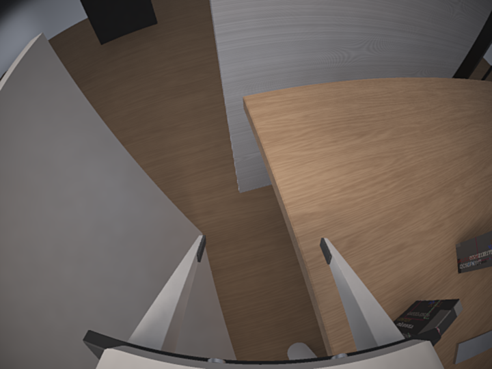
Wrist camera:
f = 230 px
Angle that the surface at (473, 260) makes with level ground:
90°
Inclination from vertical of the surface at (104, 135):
0°
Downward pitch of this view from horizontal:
65°
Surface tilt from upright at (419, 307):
0°
